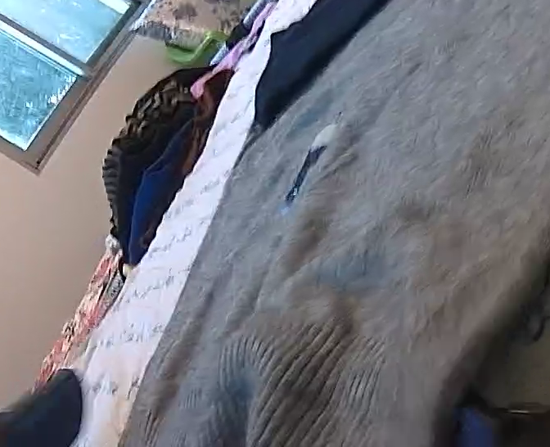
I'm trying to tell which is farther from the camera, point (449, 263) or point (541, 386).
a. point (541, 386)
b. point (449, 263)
b. point (449, 263)

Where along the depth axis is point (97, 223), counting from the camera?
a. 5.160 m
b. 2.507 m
b. 2.507 m

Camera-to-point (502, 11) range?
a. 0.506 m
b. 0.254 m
b. 0.254 m

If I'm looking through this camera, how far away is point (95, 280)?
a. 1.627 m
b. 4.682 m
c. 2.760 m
a. 1.627 m

